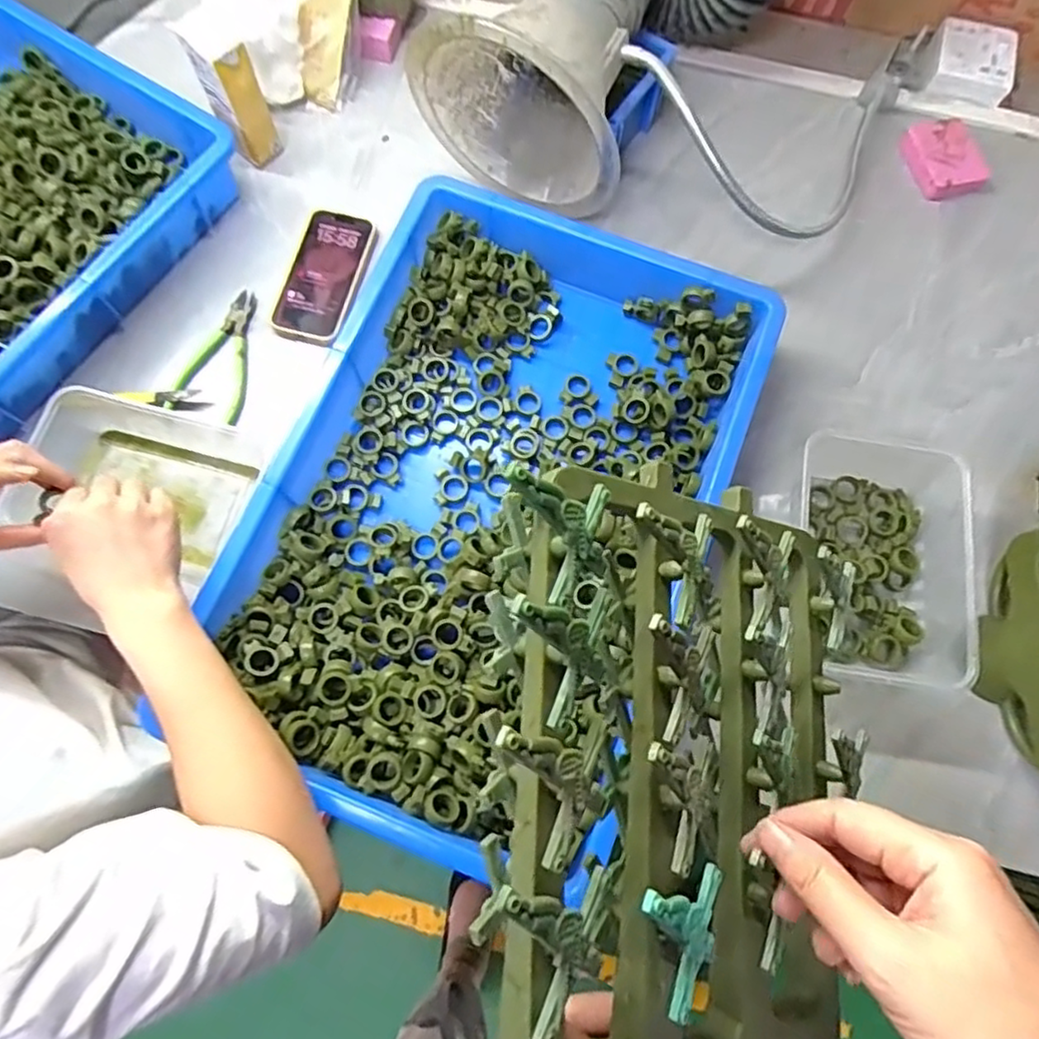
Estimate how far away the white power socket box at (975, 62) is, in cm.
78.6
